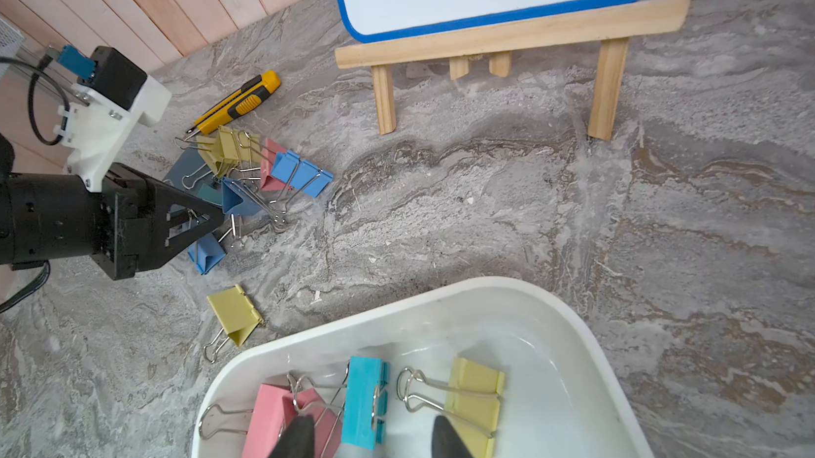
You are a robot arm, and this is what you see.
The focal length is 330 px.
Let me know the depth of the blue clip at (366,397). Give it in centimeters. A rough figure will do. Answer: 22 cm
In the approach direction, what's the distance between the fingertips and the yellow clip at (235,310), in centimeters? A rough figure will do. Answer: 19 cm
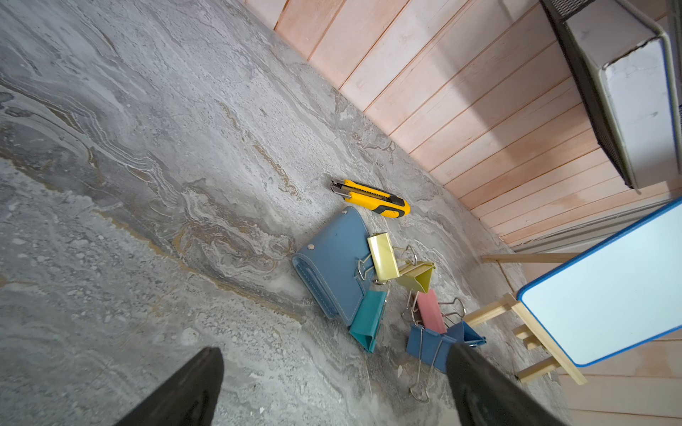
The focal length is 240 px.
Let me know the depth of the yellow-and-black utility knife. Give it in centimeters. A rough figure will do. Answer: 31 cm
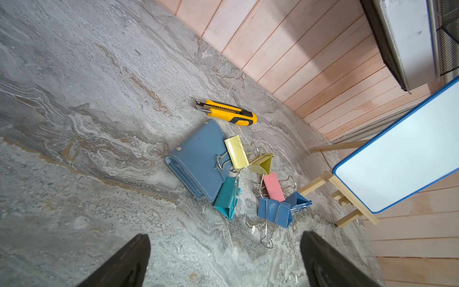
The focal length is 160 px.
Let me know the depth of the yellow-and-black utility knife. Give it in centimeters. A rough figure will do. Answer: 31 cm
